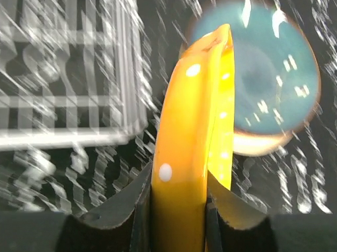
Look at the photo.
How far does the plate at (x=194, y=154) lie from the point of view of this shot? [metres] Its depth is about 0.097 metres.
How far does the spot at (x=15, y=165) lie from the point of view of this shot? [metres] Its depth is about 0.363 metres.
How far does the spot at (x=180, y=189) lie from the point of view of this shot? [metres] Its depth is about 0.098 metres.
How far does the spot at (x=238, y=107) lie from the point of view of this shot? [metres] Its depth is about 0.354 metres.
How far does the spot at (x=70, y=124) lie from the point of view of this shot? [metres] Its depth is about 0.397 metres.
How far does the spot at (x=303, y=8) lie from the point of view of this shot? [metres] Its depth is about 0.616 metres.
